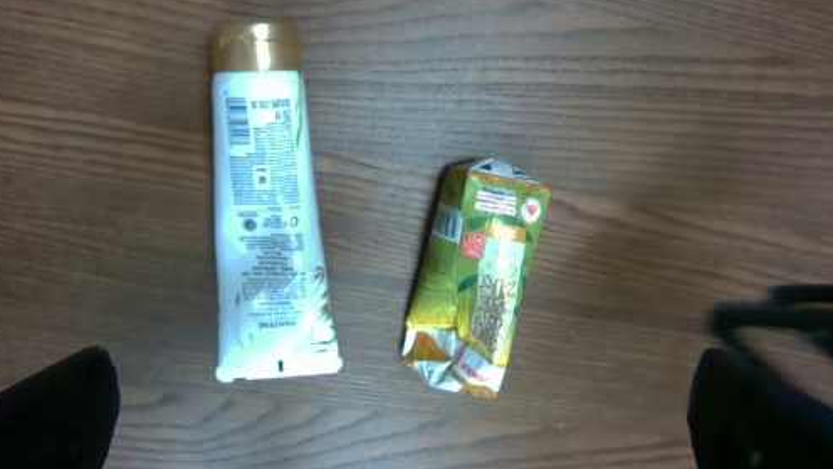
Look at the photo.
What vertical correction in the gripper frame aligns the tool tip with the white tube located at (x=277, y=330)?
Down by 14.7 cm
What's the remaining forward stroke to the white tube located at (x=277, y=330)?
Approx. 18.3 cm
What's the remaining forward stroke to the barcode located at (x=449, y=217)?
Approx. 21.3 cm
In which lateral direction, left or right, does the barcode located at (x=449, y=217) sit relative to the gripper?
Right
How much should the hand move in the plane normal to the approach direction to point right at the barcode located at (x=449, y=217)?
Right by 3.4 cm / down by 8.7 cm
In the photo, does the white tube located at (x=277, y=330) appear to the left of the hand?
Yes
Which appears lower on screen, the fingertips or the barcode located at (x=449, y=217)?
The fingertips
